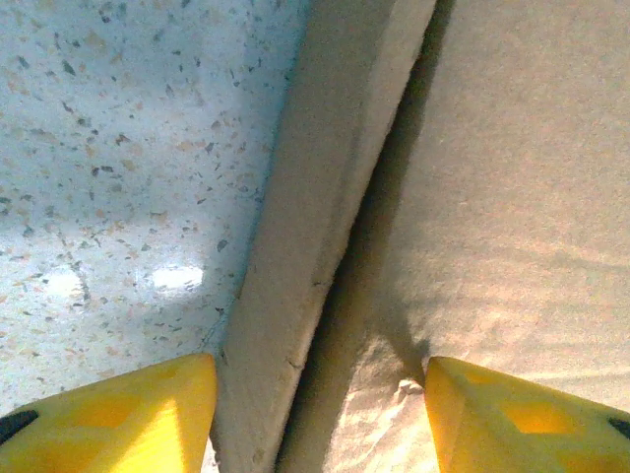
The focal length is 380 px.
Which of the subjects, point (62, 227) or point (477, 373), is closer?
point (477, 373)

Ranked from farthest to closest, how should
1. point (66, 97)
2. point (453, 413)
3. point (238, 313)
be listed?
1. point (238, 313)
2. point (66, 97)
3. point (453, 413)

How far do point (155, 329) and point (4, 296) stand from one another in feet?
0.145

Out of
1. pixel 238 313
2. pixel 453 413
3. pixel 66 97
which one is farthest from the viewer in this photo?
pixel 238 313

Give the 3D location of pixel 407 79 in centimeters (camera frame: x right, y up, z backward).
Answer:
(1.8, 3.1, -7.5)

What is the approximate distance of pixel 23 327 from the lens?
0.116m

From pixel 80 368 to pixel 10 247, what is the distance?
0.158 feet

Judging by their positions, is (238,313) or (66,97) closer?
(66,97)

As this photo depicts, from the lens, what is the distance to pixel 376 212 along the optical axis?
0.274ft

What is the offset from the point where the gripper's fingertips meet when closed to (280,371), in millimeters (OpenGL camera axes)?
(-10, 0, -3)

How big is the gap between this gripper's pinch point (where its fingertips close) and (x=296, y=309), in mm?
17

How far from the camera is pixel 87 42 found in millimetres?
93

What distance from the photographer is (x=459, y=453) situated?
73 mm

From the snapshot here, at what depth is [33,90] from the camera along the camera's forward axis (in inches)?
3.67

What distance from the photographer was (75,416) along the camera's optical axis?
6.5 cm

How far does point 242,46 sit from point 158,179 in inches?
1.77

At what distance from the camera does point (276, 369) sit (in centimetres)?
9.8

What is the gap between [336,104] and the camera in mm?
88

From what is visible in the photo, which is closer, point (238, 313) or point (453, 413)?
point (453, 413)

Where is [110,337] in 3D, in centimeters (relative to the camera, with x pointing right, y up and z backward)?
(-6.9, -3.4, -12.8)

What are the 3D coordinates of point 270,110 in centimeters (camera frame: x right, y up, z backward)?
(-1.4, 3.8, -11.6)

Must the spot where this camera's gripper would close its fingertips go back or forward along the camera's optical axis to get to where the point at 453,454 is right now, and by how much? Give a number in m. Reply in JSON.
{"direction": "back", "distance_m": 0.017}

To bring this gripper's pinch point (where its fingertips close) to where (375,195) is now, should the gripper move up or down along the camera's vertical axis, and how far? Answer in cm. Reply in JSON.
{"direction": "up", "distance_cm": 4.3}

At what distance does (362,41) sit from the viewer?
81 millimetres

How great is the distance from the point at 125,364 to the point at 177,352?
0.058 ft

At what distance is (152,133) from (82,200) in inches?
1.08

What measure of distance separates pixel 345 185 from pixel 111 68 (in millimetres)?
68
